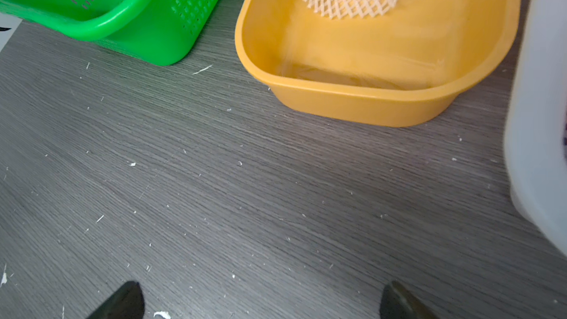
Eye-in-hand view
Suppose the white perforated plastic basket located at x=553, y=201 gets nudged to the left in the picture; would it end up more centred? yes
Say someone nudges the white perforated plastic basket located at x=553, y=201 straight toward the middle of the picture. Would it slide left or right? left
